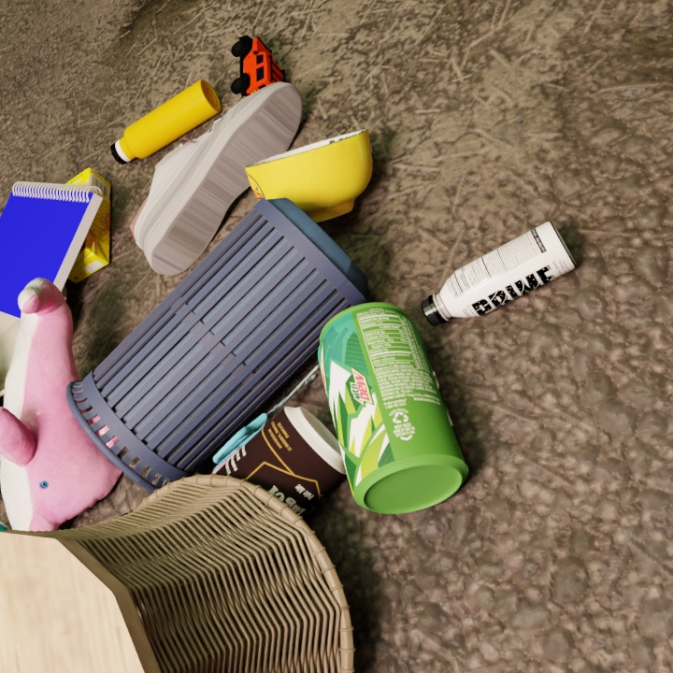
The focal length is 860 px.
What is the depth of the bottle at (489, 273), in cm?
66.3
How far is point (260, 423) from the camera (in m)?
0.703
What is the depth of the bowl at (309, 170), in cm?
79.5
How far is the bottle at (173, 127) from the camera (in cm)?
102.9
